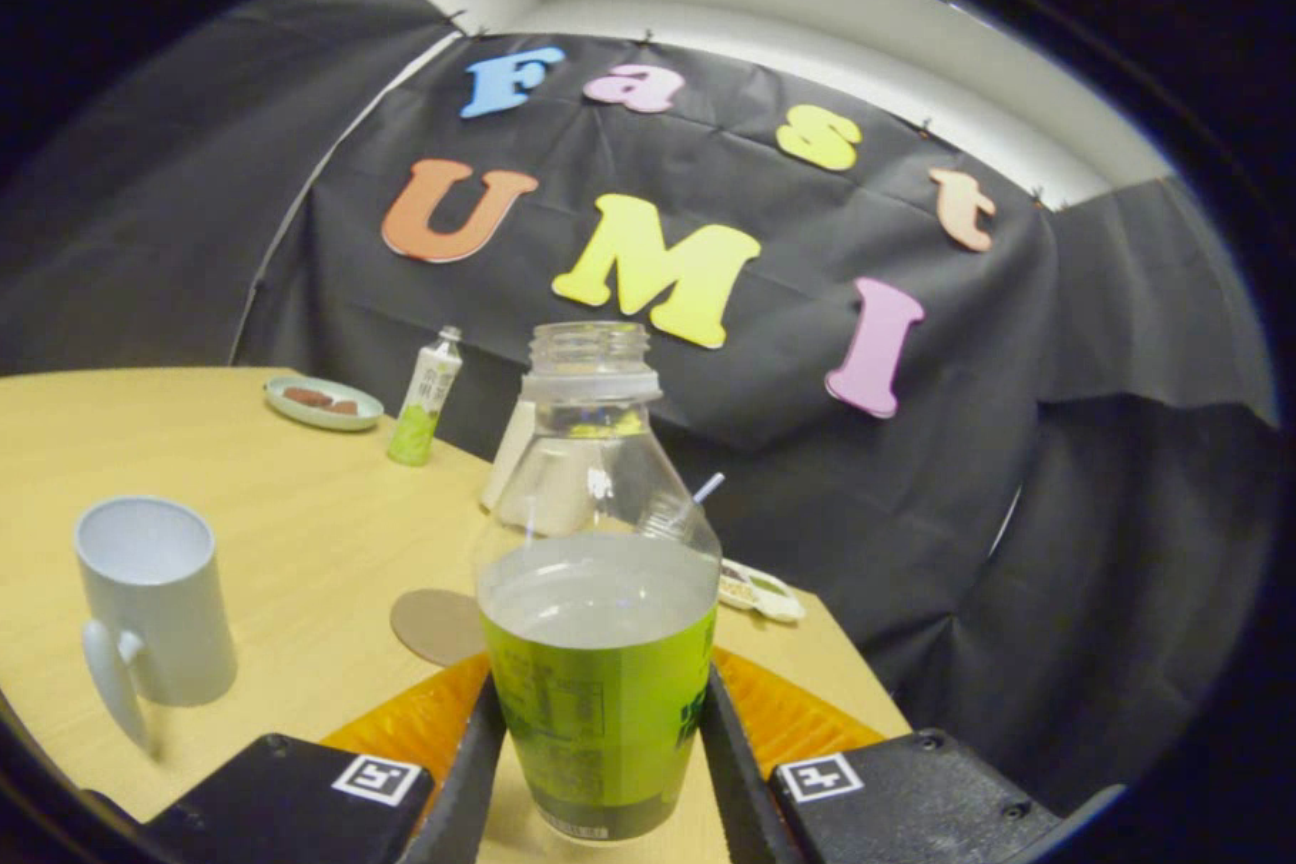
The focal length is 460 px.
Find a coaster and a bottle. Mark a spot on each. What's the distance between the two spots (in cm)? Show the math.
Coaster: pixel (431, 612), depth ≈ 32.3 cm
Bottle: pixel (596, 551), depth ≈ 9.7 cm
Gap across the image ≈ 17.1 cm
Depth gap = 32.3 - 9.7 = 22.6 cm
Total distance = sqrt(gap across the image^2 + depth gap^2) = sqrt(17.1^2 + 22.6^2) = 28.3 cm
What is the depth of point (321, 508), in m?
0.399
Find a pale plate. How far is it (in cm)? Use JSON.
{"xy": [348, 422], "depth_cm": 61.8}
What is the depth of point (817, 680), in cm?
40.8
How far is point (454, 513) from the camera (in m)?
0.521
